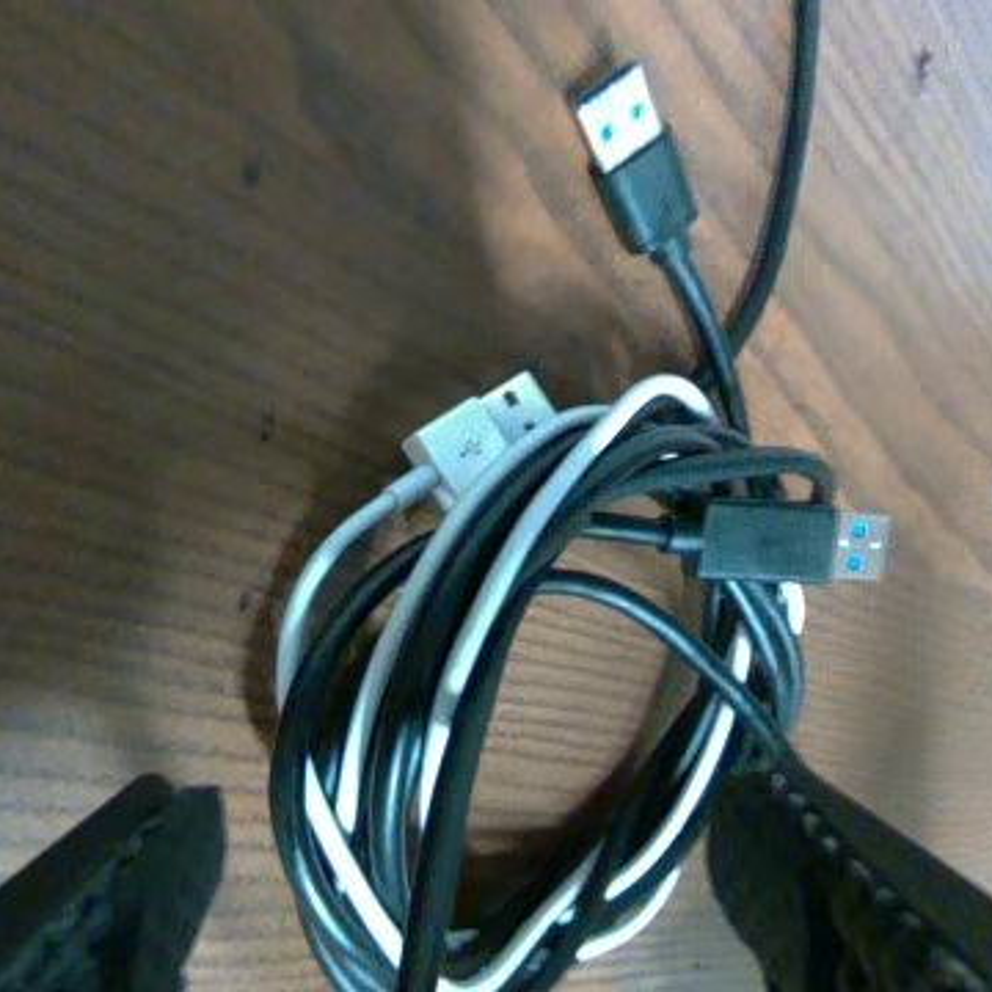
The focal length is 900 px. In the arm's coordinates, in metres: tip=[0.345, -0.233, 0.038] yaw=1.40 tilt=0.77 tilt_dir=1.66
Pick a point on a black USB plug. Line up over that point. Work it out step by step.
Black USB plug: pixel (640, 177)
Where the gripper would land: (216, 668)
Gap right in the picture ~ 0.078 m
Gap up in the picture ~ 0.070 m
Picture right, in the arm's axes = (cos(yaw), sin(yaw)) = (cos(1.40), sin(1.40)) = (0.170, 0.985)
Picture up, in the arm's axes = (-sin(yaw), cos(yaw)) = (-0.985, 0.170)
Move = gap right * picture right + gap up * picture up = 0.078 * (0.170, 0.985) + 0.070 * (-0.985, 0.170) = (-0.056, 0.089) m
New position = tip + move = (0.345, -0.233) + (-0.056, 0.089) = (0.289, -0.144) m
Length of the move = sqrt((-0.056)**2 + 0.089**2) = 0.105 m
Lined up to begin with (within 0.02 m)? 0.105 >= 0.02, so no
